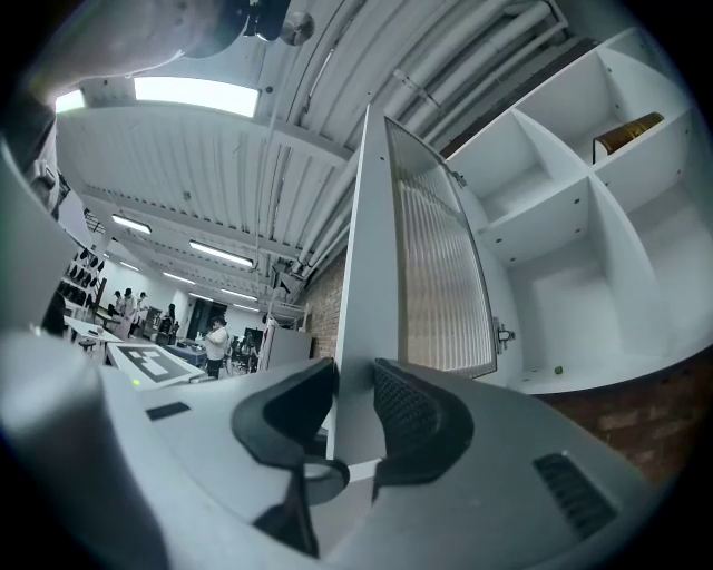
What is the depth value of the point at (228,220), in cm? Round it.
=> Depth: 225 cm.
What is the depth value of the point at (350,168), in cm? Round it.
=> Depth: 111 cm.
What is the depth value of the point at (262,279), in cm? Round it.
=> Depth: 391 cm.
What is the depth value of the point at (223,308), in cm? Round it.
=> Depth: 423 cm.
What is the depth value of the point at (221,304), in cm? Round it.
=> Depth: 424 cm.
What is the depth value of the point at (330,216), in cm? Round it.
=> Depth: 171 cm.
